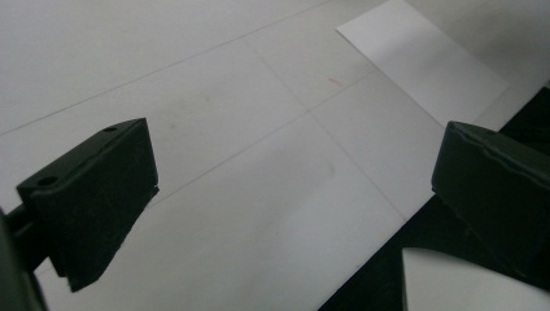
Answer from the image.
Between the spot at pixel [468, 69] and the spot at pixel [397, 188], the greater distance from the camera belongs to the spot at pixel [468, 69].
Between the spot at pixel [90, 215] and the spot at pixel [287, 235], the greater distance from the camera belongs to the spot at pixel [287, 235].
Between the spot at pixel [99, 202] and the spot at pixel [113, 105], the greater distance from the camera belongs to the spot at pixel [113, 105].
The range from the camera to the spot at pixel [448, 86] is 26.0 cm.
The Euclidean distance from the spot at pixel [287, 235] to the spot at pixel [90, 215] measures 13.0 cm.
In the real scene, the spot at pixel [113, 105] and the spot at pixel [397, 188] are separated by 21.1 cm, point to point.
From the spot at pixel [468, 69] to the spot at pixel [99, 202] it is 32.9 cm.
